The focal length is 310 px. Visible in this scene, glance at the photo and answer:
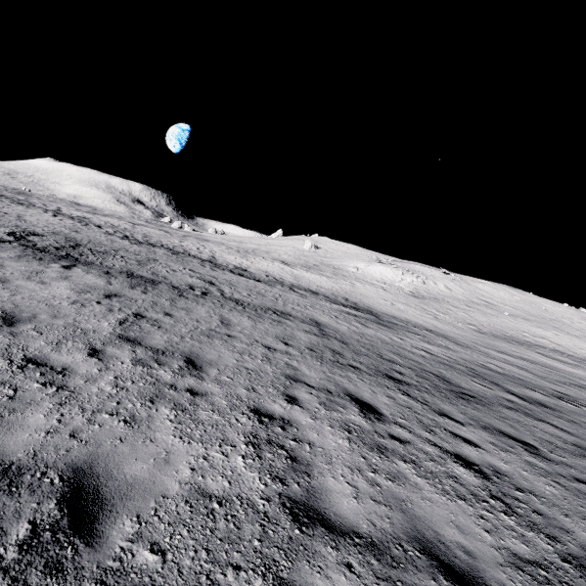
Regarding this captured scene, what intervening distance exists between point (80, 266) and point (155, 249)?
15873 millimetres

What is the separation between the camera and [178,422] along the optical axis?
4890 millimetres

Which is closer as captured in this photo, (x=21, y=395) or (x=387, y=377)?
(x=21, y=395)

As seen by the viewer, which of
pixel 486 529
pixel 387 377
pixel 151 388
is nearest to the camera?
pixel 486 529

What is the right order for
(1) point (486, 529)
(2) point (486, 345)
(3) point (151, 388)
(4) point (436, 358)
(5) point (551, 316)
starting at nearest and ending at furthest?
1. (1) point (486, 529)
2. (3) point (151, 388)
3. (4) point (436, 358)
4. (2) point (486, 345)
5. (5) point (551, 316)

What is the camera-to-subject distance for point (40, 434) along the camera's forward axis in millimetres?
3904

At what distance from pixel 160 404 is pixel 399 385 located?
709 cm

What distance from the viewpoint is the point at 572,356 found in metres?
30.6

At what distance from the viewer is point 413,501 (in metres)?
4.50

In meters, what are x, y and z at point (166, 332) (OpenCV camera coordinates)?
(-3.54, 1.12, 8.79)

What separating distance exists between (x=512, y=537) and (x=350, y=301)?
2609cm

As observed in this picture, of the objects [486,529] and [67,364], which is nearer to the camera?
[486,529]

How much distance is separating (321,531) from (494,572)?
2105 millimetres

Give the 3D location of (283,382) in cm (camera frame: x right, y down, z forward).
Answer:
(-23, 216, 751)

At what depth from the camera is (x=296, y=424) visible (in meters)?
5.76

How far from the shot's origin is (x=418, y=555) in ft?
11.7

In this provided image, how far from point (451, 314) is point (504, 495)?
35.8 metres

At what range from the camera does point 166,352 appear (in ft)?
24.3

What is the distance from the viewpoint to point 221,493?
374 cm

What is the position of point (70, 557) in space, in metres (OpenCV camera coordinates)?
(-1.88, 2.24, 2.61)

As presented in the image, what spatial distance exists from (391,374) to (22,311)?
417 inches

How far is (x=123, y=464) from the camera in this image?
12.4 feet
